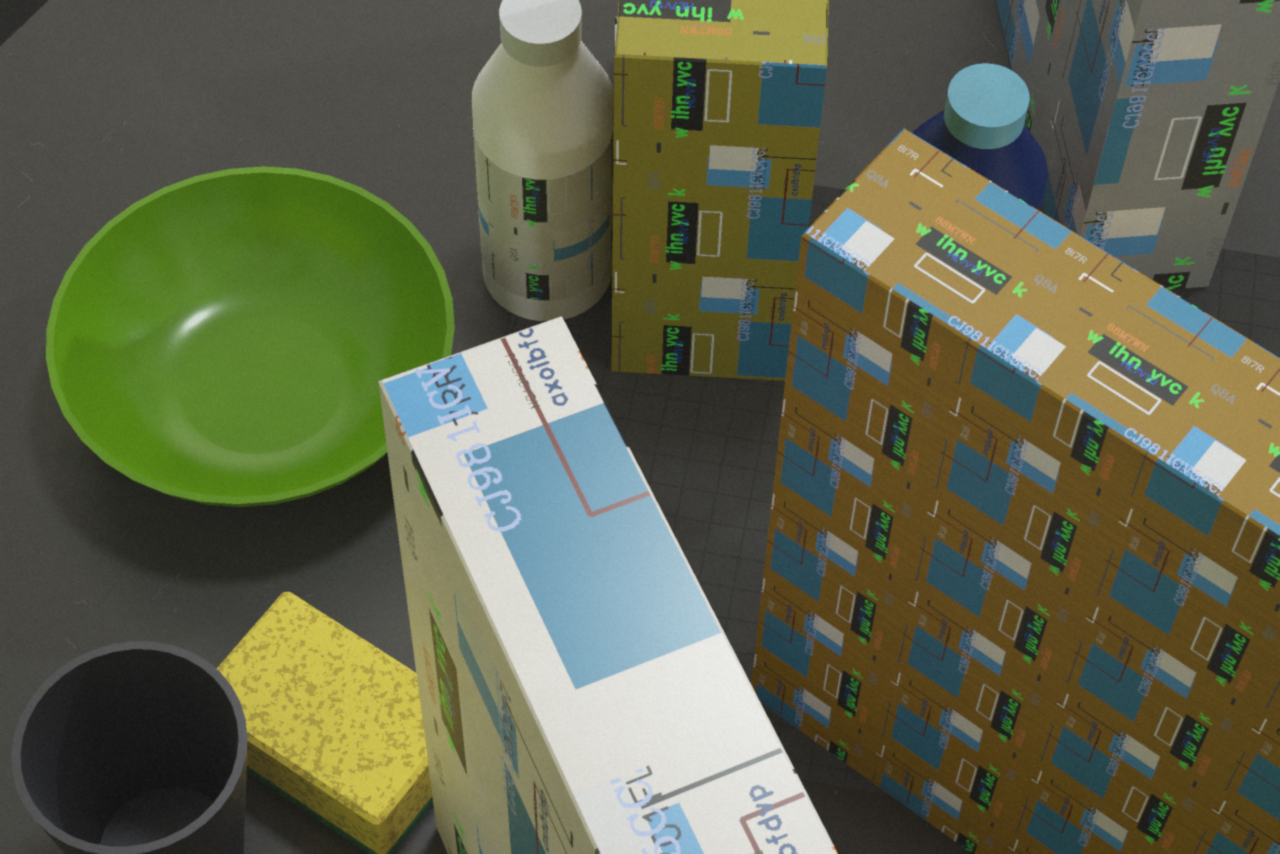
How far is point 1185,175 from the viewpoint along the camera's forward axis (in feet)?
3.35

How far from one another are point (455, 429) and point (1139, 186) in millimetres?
422

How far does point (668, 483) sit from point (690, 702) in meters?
0.39

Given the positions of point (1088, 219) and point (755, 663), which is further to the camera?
point (1088, 219)

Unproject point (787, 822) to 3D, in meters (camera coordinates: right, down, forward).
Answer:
(0.036, 0.096, 0.636)

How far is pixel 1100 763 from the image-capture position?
0.84 meters

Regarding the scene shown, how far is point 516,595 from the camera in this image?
669mm

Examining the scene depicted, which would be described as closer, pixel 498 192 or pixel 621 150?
pixel 621 150

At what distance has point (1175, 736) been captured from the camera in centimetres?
79.6

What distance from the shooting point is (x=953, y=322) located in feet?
2.37

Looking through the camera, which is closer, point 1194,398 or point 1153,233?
point 1194,398

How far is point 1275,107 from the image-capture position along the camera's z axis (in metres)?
1.14

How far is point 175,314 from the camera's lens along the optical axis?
3.502 feet

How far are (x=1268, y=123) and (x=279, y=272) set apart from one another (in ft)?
1.42

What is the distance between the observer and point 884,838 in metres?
0.96

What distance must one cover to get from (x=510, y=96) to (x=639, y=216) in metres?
0.07

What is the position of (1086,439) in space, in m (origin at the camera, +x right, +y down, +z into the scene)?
(0.122, 0.003, 0.715)
